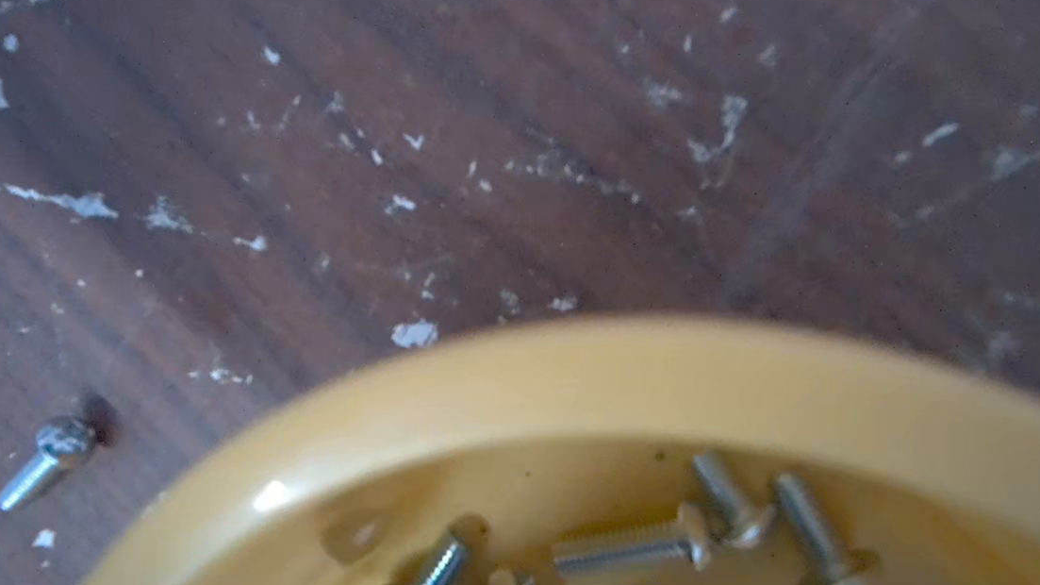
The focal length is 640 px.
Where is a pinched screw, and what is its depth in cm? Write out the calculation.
Location: (680, 540)
Edge pixels: (555, 544), (711, 535)
Size in pixels = sqrt((711 - 555)^2 + (544 - 535)^2) = 156 px
Real size: about 2.3 cm
Depth = focal length * real size / size in pixels = 640 * 2.3 / 156 = 9.4 cm
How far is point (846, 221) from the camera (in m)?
0.090
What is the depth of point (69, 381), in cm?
12.0
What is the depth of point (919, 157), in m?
0.087
